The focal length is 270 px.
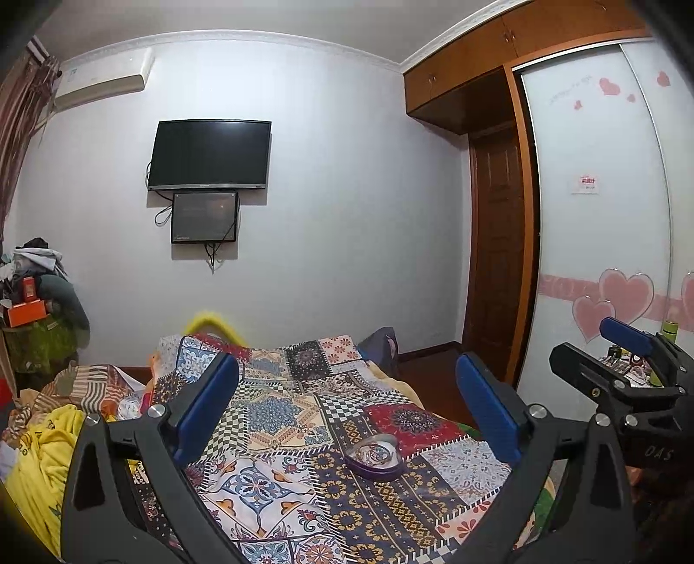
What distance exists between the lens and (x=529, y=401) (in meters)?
1.033

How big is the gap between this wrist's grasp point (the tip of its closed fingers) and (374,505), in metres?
0.336

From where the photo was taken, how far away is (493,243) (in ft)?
6.255

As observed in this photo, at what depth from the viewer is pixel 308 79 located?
147.0 centimetres

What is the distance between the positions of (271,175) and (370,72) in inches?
47.64

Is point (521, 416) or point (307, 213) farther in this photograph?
point (307, 213)

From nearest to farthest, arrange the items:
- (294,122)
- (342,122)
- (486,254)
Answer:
(294,122) < (342,122) < (486,254)

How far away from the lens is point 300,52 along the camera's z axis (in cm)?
140.1

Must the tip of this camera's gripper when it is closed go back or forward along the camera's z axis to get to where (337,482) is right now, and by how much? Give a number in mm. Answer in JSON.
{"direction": "forward", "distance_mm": 210}

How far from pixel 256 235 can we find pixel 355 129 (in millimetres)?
1003

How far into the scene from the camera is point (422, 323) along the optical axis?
2133 mm

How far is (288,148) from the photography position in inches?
59.23

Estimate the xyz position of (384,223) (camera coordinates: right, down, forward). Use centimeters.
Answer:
(26.4, -39.9, 185.7)

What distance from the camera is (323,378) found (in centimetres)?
86.5

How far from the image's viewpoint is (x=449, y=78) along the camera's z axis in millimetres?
1332

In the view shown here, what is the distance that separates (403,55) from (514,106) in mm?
1183

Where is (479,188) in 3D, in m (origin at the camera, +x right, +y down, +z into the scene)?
(1.132, -0.782, 2.002)

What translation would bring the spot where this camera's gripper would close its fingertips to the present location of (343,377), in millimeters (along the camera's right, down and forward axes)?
(-15, 300, 744)

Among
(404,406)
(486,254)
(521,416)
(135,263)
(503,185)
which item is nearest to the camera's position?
(521,416)

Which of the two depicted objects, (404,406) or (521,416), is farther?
(404,406)

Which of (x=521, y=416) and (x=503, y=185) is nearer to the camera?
(x=521, y=416)

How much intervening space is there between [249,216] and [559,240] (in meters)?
1.652

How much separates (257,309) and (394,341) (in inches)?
35.57

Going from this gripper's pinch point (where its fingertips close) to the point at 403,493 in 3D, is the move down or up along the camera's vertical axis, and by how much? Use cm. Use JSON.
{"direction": "down", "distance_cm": 29.1}

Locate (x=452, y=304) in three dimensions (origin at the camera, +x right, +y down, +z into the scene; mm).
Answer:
(938, 220, 2266)

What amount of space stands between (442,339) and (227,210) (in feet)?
6.622

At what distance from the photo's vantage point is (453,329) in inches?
91.56
